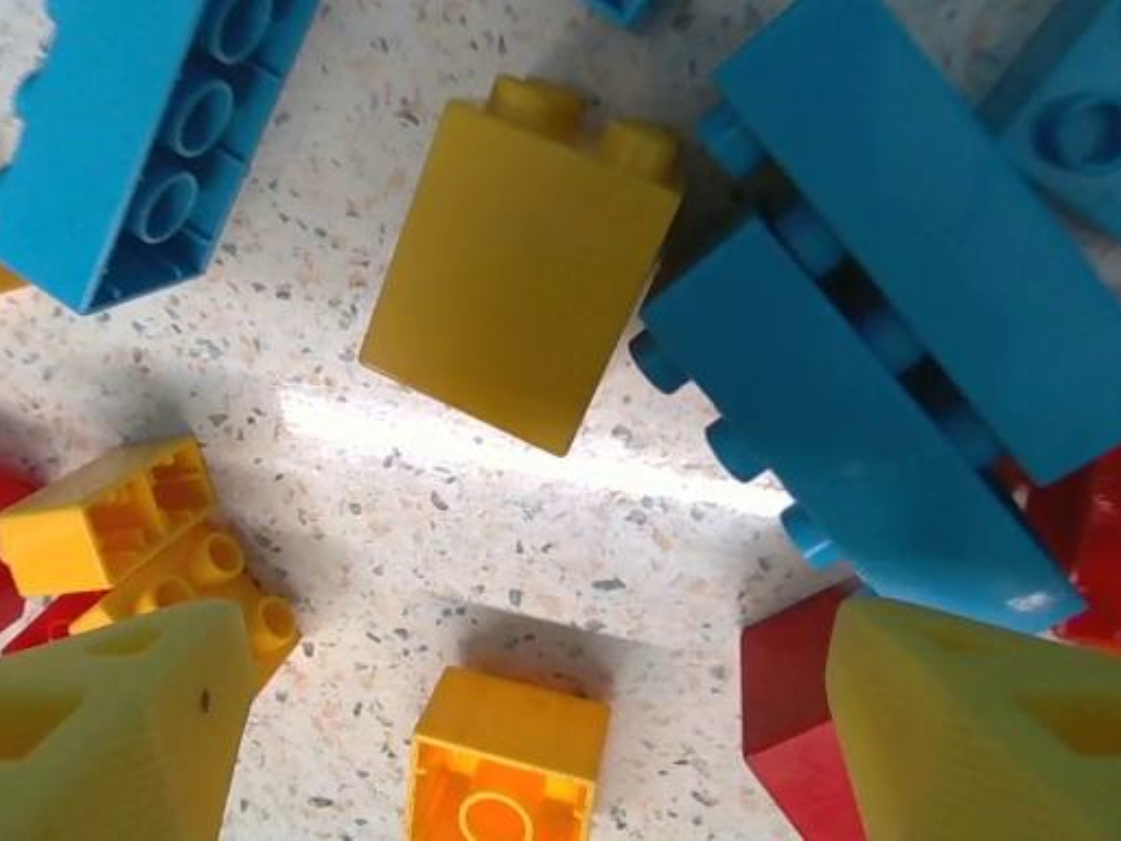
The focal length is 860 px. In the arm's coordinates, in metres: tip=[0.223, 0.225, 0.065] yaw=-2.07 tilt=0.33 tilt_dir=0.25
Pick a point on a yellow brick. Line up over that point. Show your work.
Yellow brick: pixel (537, 222)
Where the gripper would land: (610, 454)
Offset right in the image ≈ -0.005 m
Offset up in the image ≈ 0.043 m
Image right, in the arm's axes = (cos(yaw), sin(yaw)) = (cos(-2.07), sin(-2.07)) = (-0.479, -0.878)
Image up, in the arm's axes = (-sin(yaw), cos(yaw)) = (0.878, -0.479)
Move = offset right × image right + offset up × image up = -0.005 × (-0.479, -0.878) + 0.043 × (0.878, -0.479) = (0.040, -0.016) m
Target = tip + move = (0.223, 0.225) + (0.040, -0.016) = (0.263, 0.209) m
Distance to move = √(0.040² + (-0.016)²) = 0.043 m
Lined up to begin with (within 0.02 m)? 0.043 ≥ 0.02, so no
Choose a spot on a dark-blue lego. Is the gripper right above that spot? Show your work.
Dark-blue lego: pixel (182, 9)
Where the gripper would land: (610, 454)
Offset right in the image ≈ -0.053 m
Offset up in the image ≈ 0.070 m
Image right, in the arm's axes = (cos(yaw), sin(yaw)) = (cos(-2.07), sin(-2.07)) = (-0.479, -0.878)
Image up, in the arm's axes = (-sin(yaw), cos(yaw)) = (0.878, -0.479)
Move = offset right × image right + offset up × image up = -0.053 × (-0.479, -0.878) + 0.070 × (0.878, -0.479) = (0.087, 0.013) m
Target = tip + move = (0.223, 0.225) + (0.087, 0.013) = (0.310, 0.238) m
Distance to move = √(0.087² + 0.013²) = 0.088 m
Lined up (within 0.02 m)? 0.088 ≥ 0.02, so no
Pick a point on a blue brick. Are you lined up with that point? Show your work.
Blue brick: pixel (911, 196)
Where the gripper would land: (610, 454)
Offset right in the image ≈ 0.039 m
Offset up in the image ≈ 0.046 m
Image right, in the arm's axes = (cos(yaw), sin(yaw)) = (cos(-2.07), sin(-2.07)) = (-0.479, -0.878)
Image up, in the arm's axes = (-sin(yaw), cos(yaw)) = (0.878, -0.479)
Move = offset right × image right + offset up × image up = 0.039 × (-0.479, -0.878) + 0.046 × (0.878, -0.479) = (0.022, -0.056) m
Target = tip + move = (0.223, 0.225) + (0.022, -0.056) = (0.245, 0.169) m
Distance to move = √(0.022² + (-0.056)²) = 0.060 m
Lined up (within 0.02 m)? 0.060 ≥ 0.02, so no
